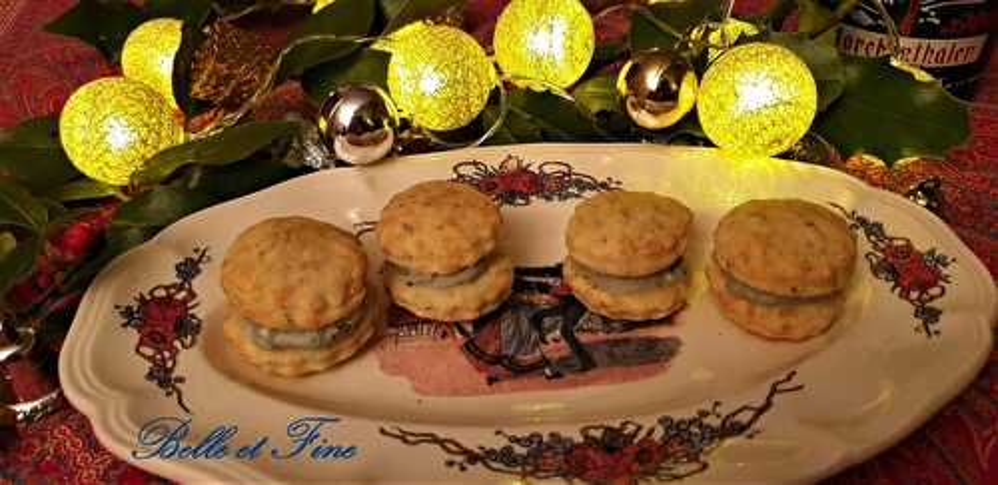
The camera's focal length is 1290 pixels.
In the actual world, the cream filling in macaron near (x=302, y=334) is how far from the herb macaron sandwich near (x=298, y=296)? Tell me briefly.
~0.018 m
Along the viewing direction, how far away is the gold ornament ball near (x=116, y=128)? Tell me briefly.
Roughly 0.483 m.
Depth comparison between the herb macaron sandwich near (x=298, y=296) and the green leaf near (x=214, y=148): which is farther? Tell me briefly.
The more distant is the green leaf.
